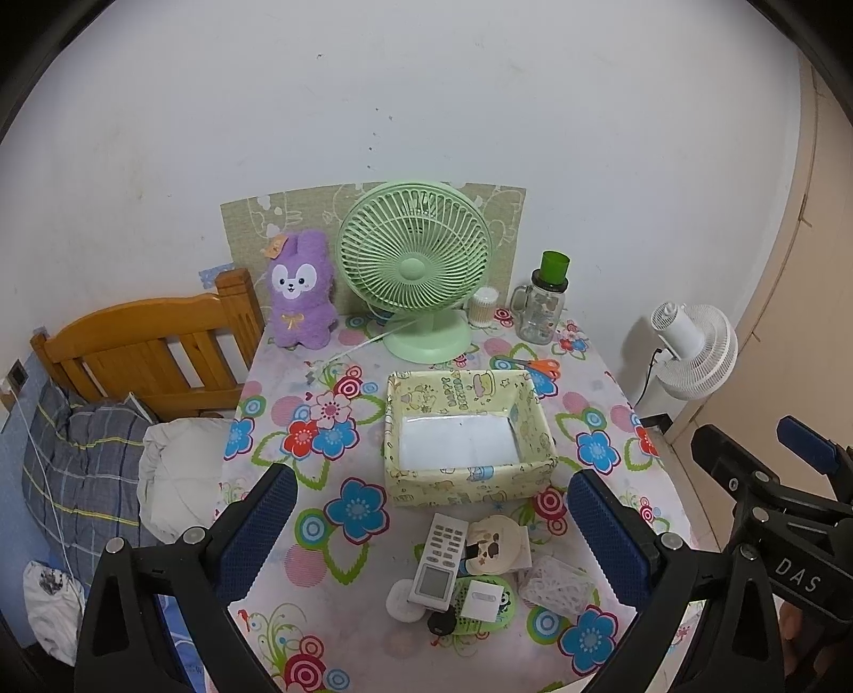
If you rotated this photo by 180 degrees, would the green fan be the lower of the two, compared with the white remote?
Yes
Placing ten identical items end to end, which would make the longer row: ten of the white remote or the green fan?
The green fan
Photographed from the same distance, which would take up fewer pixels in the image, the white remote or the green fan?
The white remote
